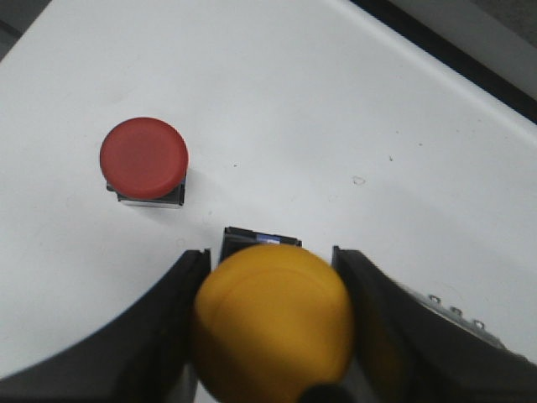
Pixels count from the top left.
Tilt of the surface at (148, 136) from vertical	89 deg
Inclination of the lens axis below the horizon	76 deg
